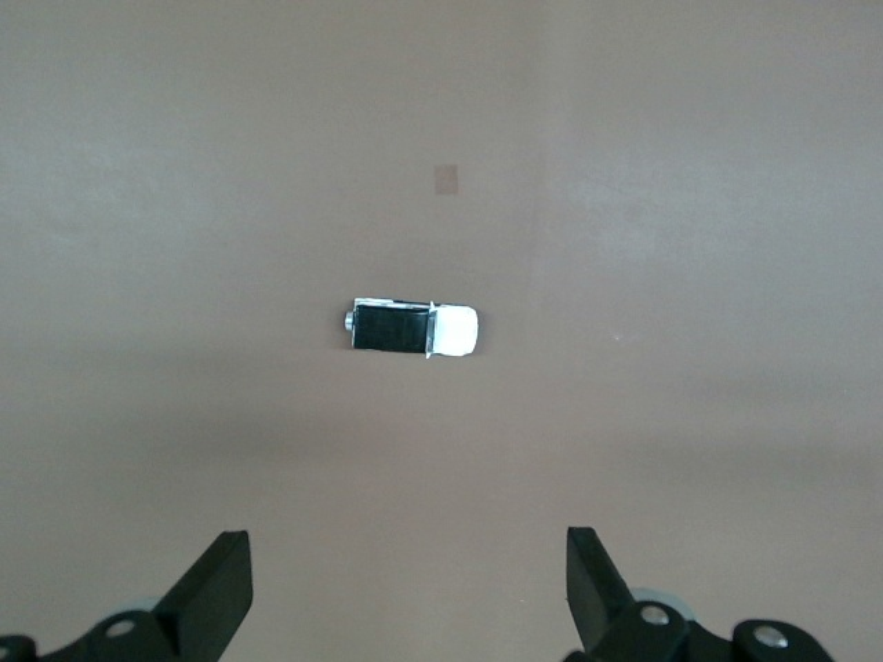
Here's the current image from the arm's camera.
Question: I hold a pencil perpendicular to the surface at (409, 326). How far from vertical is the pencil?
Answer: 5°

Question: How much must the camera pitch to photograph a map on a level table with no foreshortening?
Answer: 7°

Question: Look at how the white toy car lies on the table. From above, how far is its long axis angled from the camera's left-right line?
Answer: 4°

